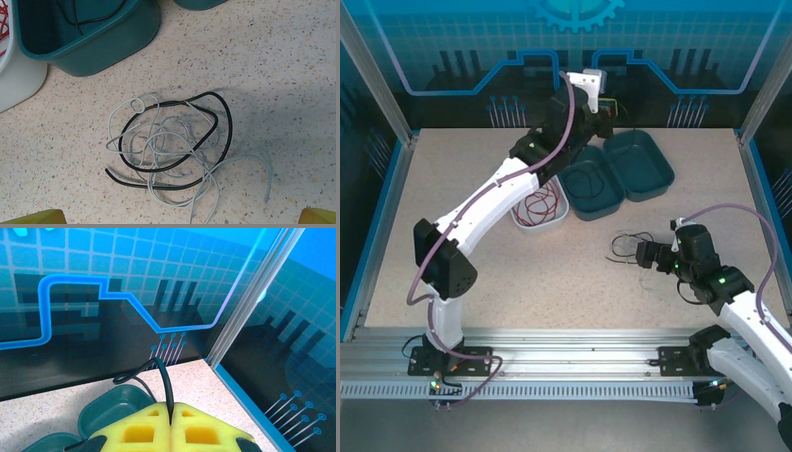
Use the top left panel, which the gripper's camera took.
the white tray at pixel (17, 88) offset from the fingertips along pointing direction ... 22 cm
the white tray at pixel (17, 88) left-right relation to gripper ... Left
